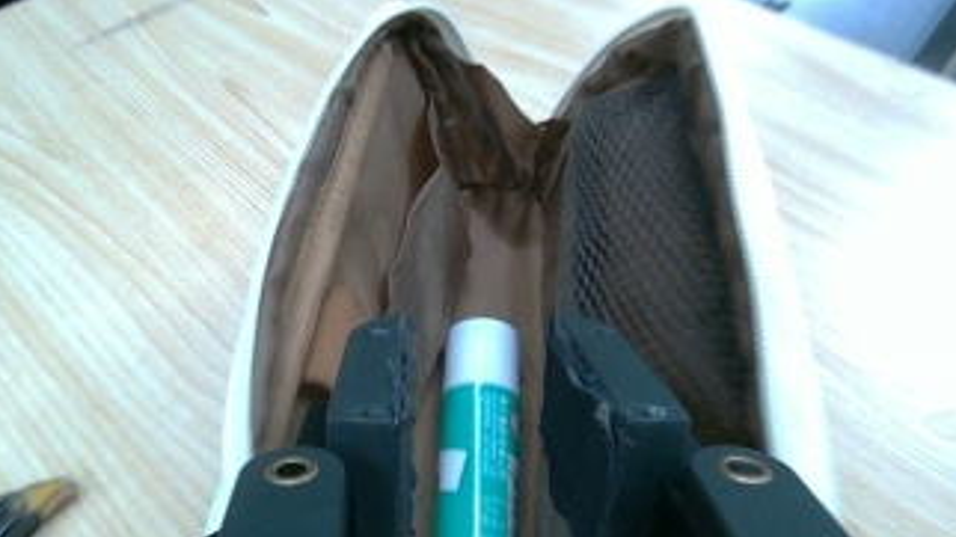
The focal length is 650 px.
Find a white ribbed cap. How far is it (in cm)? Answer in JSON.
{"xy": [482, 351], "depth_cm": 20.8}
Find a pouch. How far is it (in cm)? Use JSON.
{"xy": [574, 218], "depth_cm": 19.6}
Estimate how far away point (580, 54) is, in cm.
34.0
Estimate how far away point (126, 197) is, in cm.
29.3
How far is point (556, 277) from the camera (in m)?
0.202
